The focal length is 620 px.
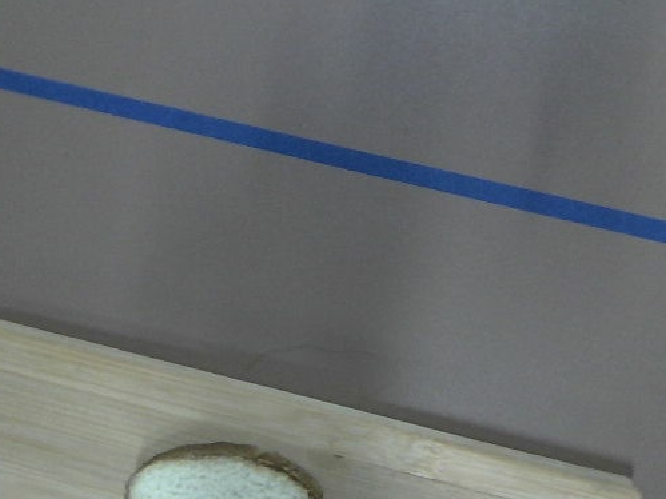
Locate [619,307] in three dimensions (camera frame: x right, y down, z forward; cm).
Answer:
(13.5, 2.7, 28.6)

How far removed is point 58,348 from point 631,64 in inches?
11.85

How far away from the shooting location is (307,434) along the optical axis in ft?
0.955

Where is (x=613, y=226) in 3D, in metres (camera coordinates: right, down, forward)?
(0.130, -0.011, 0.284)

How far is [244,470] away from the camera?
0.923 feet

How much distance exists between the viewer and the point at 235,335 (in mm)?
308

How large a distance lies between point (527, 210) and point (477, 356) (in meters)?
0.074

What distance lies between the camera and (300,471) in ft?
0.941

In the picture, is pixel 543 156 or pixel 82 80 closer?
pixel 543 156

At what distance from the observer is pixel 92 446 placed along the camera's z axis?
11.85 inches

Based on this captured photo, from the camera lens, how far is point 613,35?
27.9cm

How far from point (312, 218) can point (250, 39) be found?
0.091 m

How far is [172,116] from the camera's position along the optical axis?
0.997ft

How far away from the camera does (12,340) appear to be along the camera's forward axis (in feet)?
0.996

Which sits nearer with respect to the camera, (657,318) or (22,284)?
(657,318)

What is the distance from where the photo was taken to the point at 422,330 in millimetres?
298

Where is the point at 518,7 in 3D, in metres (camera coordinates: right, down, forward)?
(0.086, -0.112, 0.283)

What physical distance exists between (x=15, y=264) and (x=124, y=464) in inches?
4.55

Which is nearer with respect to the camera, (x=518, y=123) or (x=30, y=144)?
(x=518, y=123)

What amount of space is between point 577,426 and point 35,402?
0.859 ft

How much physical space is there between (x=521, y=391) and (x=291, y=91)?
18.1 cm
